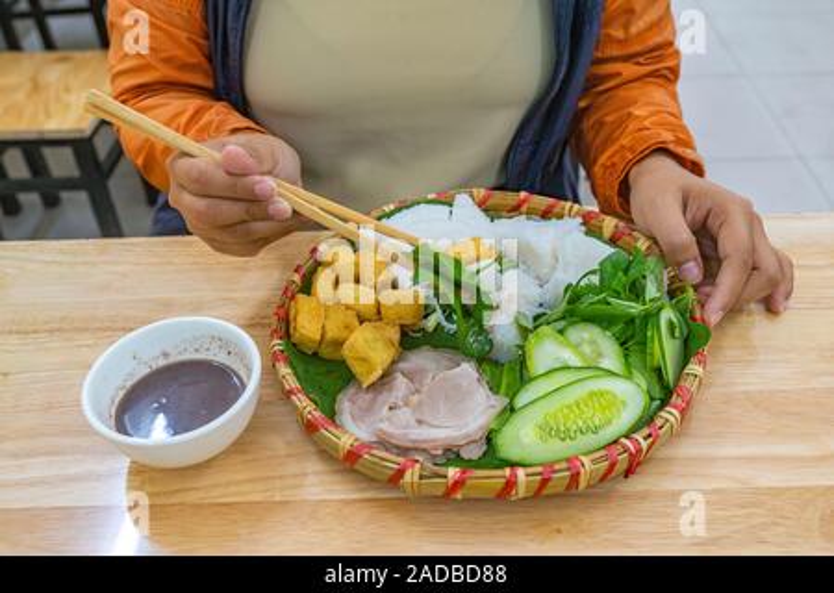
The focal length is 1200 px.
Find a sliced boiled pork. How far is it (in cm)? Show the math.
Pixel: (423, 406)
Edge pixels: (338, 408), (505, 404)
Size in the image = √((505 − 338)² + (408 − 404)²) = 167 px
Real size ≈ 10.5 cm
Depth = focal length × real size / size in the image = 1200 × 10.5 / 167 = 75.4 cm
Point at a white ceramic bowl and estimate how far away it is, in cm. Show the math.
Pixel: (156, 356)
Edge pixels: (84, 414), (260, 358)
Size in the image = √((260 − 84)² + (414 − 358)²) = 185 px
Real size ≈ 11.6 cm
Depth = focal length × real size / size in the image = 1200 × 11.6 / 185 = 75.2 cm
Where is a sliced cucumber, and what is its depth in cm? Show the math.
Pixel: (571, 421)
Edge pixels: (495, 449), (644, 393)
Size in the image = √((644 − 495)² + (449 − 393)²) = 159 px
Real size ≈ 9.5 cm
Depth = focal length × real size / size in the image = 1200 × 9.5 / 159 = 71.7 cm
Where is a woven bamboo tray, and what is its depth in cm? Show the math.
Pixel: (493, 479)
Edge pixels: (301, 419), (705, 360)
Size in the image = √((705 − 301)² + (419 − 360)²) = 408 px
Real size ≈ 24.0 cm
Depth = focal length × real size / size in the image = 1200 × 24.0 / 408 = 70.6 cm
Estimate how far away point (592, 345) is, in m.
0.774
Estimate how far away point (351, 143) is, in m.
1.025
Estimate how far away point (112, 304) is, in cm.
87.4
